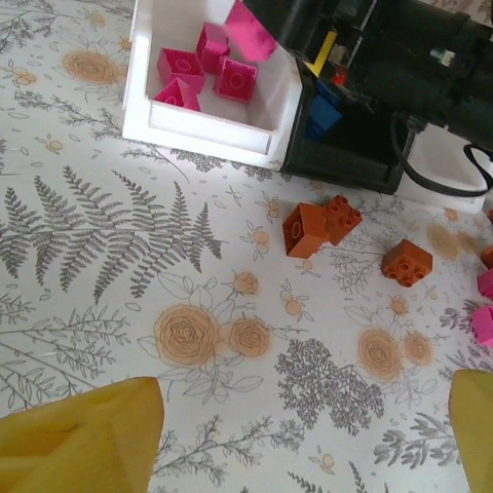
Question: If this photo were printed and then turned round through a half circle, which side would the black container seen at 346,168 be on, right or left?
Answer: left

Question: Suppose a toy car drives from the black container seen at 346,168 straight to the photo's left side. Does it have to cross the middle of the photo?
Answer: yes

